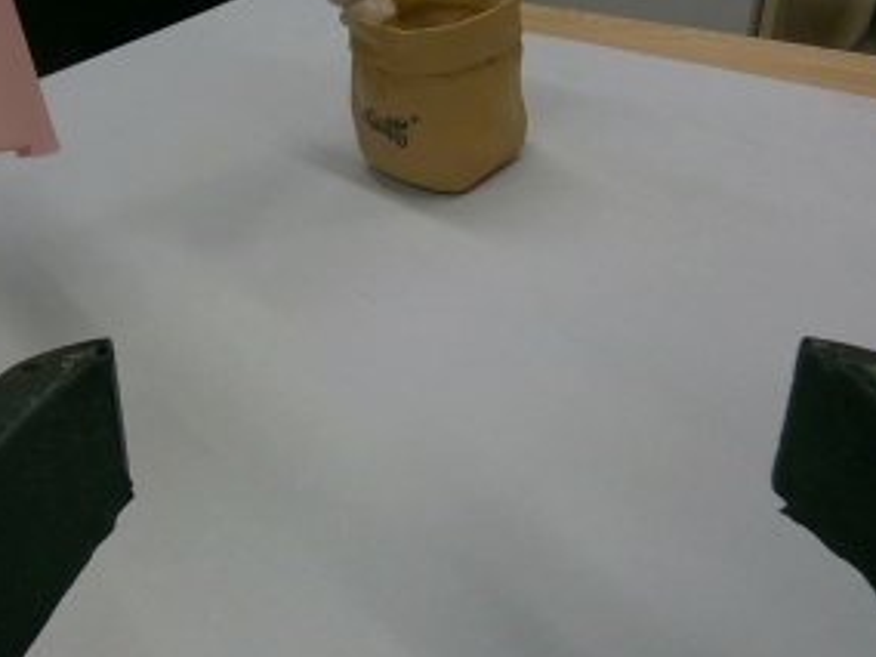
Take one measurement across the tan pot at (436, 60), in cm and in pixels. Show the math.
Real size ≈ 7.6 cm
Edges: (351, 87), (521, 78)
Size in the image = √((521 − 351)² + (87 − 78)²) = 170 px
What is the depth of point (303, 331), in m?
0.257
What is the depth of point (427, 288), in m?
0.265
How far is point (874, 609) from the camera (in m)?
0.151
